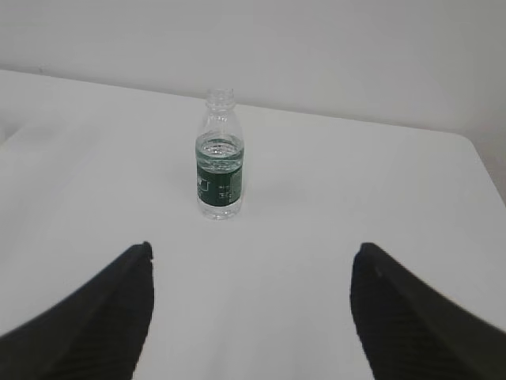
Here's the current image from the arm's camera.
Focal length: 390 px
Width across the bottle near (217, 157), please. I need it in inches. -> Around 2.3 in
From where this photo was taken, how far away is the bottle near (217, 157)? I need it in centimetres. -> Around 45.5 cm
